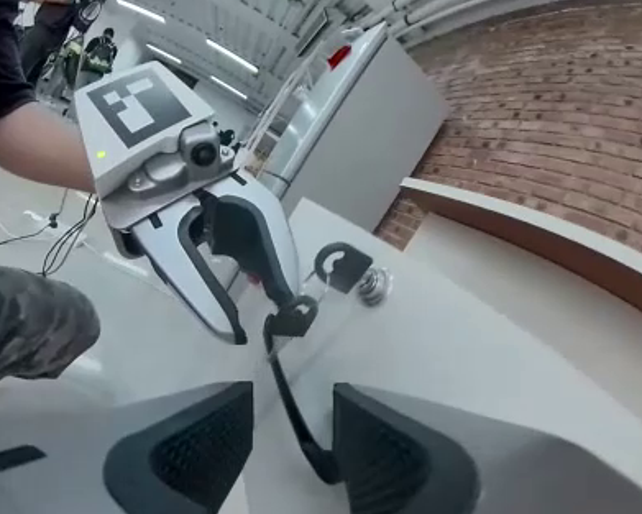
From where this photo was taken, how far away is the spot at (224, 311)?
0.132 metres
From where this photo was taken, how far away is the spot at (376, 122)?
1.036 metres
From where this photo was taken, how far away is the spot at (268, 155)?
2.262 metres
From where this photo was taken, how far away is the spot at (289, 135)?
1.183 metres
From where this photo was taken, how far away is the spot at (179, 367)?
0.697 metres
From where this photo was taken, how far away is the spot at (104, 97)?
0.107 metres
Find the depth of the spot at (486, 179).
0.927 metres
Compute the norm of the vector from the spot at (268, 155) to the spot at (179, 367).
2.066 metres
